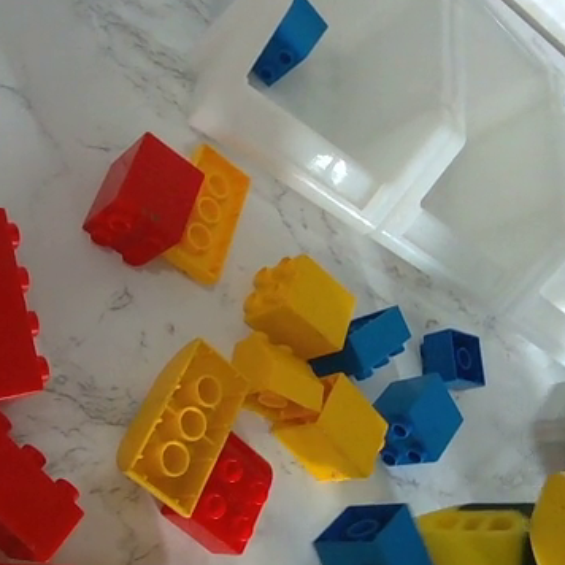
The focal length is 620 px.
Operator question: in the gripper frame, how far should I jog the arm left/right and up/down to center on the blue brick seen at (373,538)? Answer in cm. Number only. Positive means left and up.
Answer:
-6.0, -12.8
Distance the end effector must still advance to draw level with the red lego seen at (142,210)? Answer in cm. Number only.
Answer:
16.2
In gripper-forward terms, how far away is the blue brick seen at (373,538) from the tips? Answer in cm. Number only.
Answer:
10.1
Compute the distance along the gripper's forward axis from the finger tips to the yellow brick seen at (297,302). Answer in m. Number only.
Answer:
0.180
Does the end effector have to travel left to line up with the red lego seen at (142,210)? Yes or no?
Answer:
Yes.
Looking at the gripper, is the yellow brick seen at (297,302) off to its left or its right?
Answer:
right
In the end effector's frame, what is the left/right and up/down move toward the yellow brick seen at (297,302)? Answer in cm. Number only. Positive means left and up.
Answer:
-3.3, -6.5
